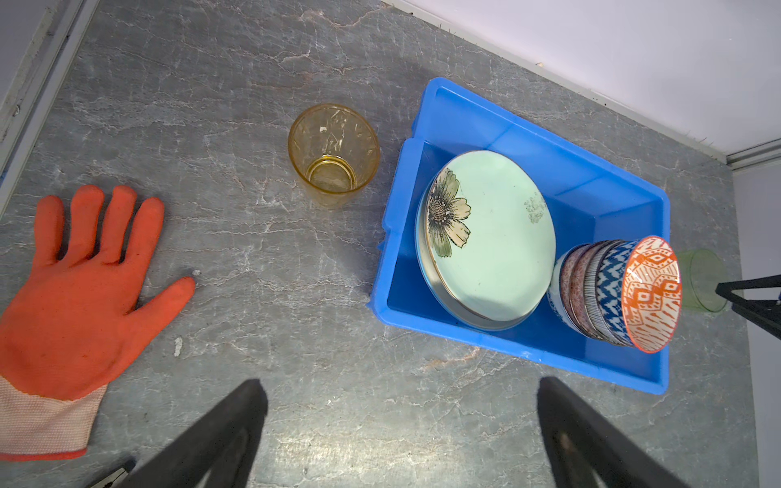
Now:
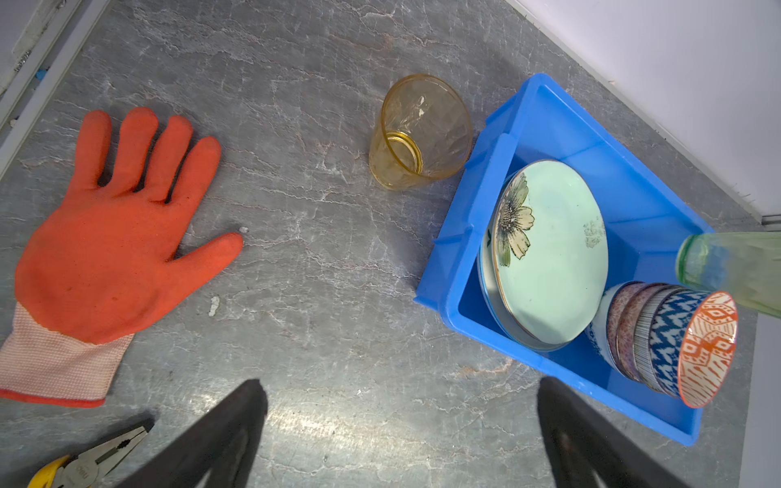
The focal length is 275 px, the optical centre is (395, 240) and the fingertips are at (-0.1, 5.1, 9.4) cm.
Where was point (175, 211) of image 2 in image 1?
[128, 268]
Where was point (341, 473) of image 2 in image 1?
[323, 483]
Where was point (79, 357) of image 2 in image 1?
[59, 415]
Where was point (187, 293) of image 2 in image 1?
[149, 338]
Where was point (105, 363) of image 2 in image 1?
[83, 415]
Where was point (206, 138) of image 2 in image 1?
[149, 199]
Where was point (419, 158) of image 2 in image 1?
[352, 175]
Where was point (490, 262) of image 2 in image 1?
[429, 256]
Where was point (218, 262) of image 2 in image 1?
[174, 306]
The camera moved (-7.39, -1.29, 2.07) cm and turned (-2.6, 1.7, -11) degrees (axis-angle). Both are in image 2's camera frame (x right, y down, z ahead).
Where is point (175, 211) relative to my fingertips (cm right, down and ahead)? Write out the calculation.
In image 1: (128, 268)
Lens distortion: small
With the camera's turn undone = (128, 268) rotated by (2.6, -1.7, 11) degrees = (112, 202)
Parallax in x = 112 - 175 = -63 px
Pixels from centre = 112 - 395 = -283 px
Depth = (focal length × move right - pixels from centre × move ahead) / parallax = (275 × (-7.39) - (-283) × 2.07) / (-63) = (-2032.25 - (-585.81)) / (-63) = -1446.44 / (-63) = 23.0 cm
Right of the camera ≈ -18.5 cm
Down from the camera ≈ -2.2 cm
Offset = (right, down, depth) - fingertips = (-18.5, -2.2, 23.0) - (-0.1, 5.1, 9.4) = (-18.4, -7.3, 13.6) cm
Between the fingers? no
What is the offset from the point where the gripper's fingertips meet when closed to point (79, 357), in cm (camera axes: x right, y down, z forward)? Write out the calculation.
In image 1: (59, 415)
Lens distortion: small
With the camera's turn undone = (59, 415) rotated by (2.6, -1.7, 11) degrees = (19, 336)
Parallax in x = 19 - 79 = -60 px
Pixels from centre = 19 - 395 = -376 px
Depth = (focal length × move right - pixels from centre × move ahead) / parallax = (275 × (-7.39) - (-376) × 2.07) / (-60) = (-2032.25 - (-778.32)) / (-60) = -1253.93 / (-60) = 20.9 cm
Right of the camera ≈ -24.1 cm
Down from the camera ≈ 8.3 cm
Offset = (right, down, depth) - fingertips = (-24.1, 8.3, 20.9) - (-0.1, 5.1, 9.4) = (-24.0, 3.2, 11.5) cm
Between the fingers? no
